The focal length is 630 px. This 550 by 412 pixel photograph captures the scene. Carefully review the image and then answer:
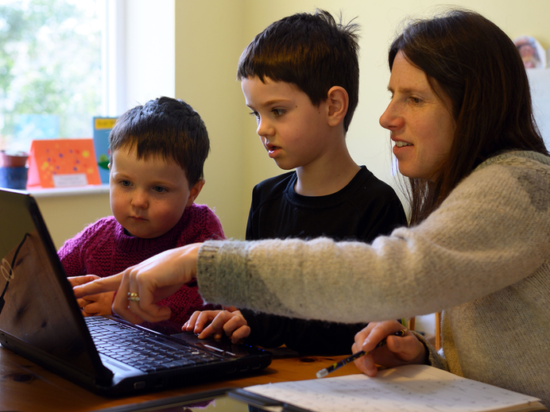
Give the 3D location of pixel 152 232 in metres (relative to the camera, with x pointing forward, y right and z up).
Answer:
(1.31, -0.25, -0.06)

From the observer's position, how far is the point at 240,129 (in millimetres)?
2872

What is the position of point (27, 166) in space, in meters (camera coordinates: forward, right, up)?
(2.26, -0.88, 0.14)

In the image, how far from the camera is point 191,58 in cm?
259

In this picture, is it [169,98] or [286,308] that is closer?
[286,308]

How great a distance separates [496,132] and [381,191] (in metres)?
0.38

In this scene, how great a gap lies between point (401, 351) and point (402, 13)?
1.86 m

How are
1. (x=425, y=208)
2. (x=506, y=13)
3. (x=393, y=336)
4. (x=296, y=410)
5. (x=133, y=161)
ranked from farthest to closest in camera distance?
1. (x=506, y=13)
2. (x=133, y=161)
3. (x=425, y=208)
4. (x=393, y=336)
5. (x=296, y=410)

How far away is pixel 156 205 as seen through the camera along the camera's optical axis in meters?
1.27

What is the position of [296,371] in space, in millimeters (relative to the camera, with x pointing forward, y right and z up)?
(887, 31, -235)

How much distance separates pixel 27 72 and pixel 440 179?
78.3 inches

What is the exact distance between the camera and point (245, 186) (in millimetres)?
2925

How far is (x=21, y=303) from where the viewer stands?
33.3 inches

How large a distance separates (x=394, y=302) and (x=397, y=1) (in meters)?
2.04

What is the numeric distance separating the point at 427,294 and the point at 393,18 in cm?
201

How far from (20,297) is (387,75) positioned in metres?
1.94

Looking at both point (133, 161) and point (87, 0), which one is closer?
point (133, 161)

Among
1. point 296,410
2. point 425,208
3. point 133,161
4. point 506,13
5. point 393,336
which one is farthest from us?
point 506,13

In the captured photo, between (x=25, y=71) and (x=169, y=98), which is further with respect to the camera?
(x=25, y=71)

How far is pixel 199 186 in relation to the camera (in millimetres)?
1385

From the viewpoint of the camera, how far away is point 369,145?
2.56m

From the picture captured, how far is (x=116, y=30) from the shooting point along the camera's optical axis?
2.66 m

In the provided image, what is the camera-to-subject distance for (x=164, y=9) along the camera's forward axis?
252 centimetres
